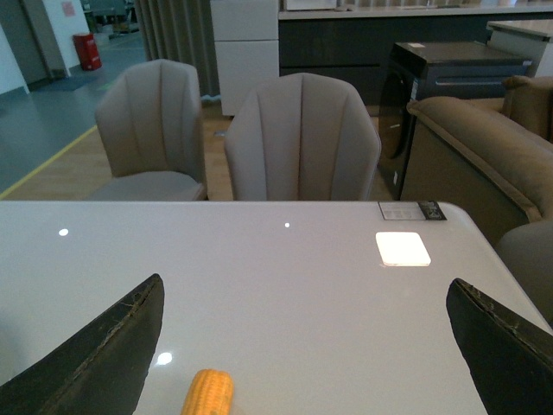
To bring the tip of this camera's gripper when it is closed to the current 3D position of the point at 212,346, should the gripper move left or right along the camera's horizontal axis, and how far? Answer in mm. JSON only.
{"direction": "left", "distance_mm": 99}

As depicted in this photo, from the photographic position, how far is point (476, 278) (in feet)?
1.993

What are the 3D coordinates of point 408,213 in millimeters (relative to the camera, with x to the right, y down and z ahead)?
(302, 5, 788)

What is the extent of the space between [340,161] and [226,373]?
75.0cm

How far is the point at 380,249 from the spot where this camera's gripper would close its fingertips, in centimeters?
61.4

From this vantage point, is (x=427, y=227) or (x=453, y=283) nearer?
(x=453, y=283)

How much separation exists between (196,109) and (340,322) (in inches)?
37.60

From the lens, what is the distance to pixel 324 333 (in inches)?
20.06

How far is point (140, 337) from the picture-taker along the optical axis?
3.32 inches

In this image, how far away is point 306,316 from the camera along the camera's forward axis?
53.9 cm

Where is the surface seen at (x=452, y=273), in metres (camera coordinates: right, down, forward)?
(0.318, 0.112, 0.619)

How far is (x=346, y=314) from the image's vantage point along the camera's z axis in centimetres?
54.1

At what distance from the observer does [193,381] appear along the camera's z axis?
0.393 metres

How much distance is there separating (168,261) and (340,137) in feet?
2.018

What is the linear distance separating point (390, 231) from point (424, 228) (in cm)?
7.5

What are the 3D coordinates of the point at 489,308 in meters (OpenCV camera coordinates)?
(0.052, 0.024, 0.084)

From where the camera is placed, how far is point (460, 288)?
0.310ft

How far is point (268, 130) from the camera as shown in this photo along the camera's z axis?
1017mm

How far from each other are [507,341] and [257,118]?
985 mm

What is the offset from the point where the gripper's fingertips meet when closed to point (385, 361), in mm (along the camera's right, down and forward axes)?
(141, 183, 368)

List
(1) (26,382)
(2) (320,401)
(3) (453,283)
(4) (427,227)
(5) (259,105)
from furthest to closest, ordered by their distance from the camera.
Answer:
(5) (259,105) > (4) (427,227) > (2) (320,401) > (3) (453,283) > (1) (26,382)

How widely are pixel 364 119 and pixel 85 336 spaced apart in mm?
989

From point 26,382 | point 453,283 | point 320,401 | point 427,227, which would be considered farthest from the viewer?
point 427,227

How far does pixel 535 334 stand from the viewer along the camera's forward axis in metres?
0.075

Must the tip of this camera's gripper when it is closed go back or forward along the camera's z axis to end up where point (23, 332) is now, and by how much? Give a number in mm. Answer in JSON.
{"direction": "forward", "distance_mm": 412}

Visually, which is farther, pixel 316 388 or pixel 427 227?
pixel 427 227

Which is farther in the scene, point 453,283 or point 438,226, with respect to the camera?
point 438,226
